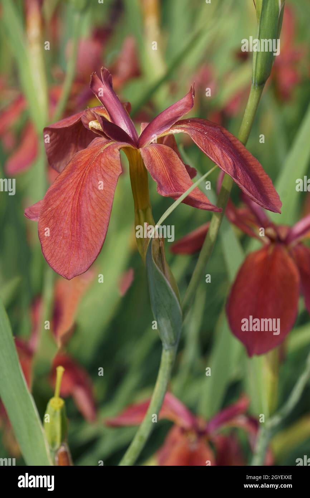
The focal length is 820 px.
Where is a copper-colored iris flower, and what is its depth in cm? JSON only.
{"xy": [101, 168], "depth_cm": 25.5}
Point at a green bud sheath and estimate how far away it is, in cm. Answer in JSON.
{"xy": [56, 416], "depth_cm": 28.9}
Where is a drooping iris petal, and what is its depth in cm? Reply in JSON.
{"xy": [80, 209], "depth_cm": 24.8}
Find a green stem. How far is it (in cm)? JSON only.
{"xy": [220, 204], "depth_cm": 27.1}
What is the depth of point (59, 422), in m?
0.289
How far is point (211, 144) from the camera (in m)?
0.261
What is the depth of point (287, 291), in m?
0.316
